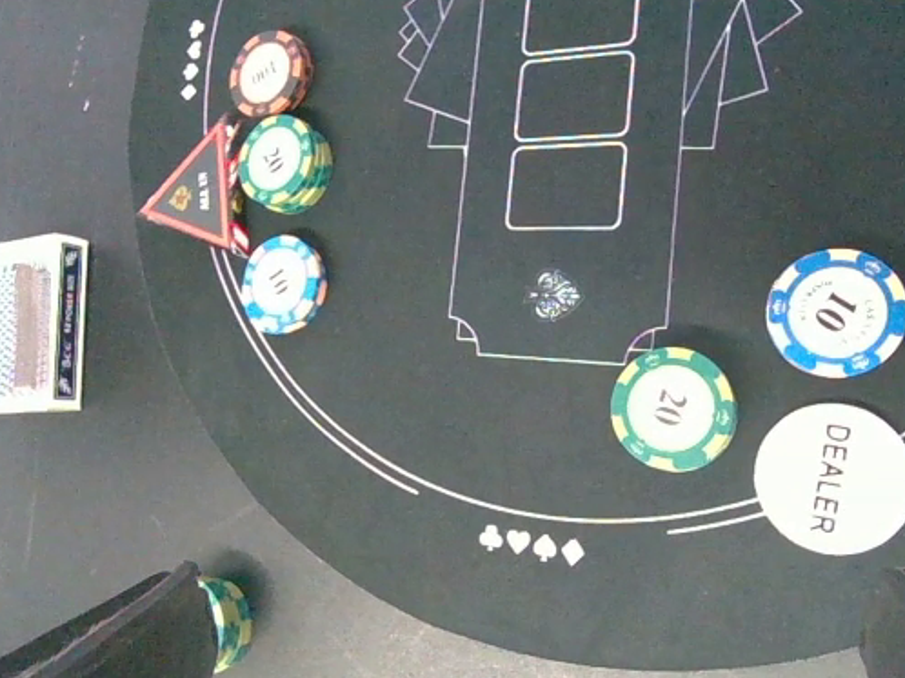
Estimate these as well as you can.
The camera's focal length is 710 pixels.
Which direction, left or right, do you sweep the blue chip at (x=838, y=304) to get it farther from the gripper, as the camera sees it?
Answer:
Right.
If the blue chip at (x=838, y=304) is nudged a bit to the right in the camera view, does the horizontal gap between it and the green chip at (x=673, y=404) shrink?
Answer:
No.
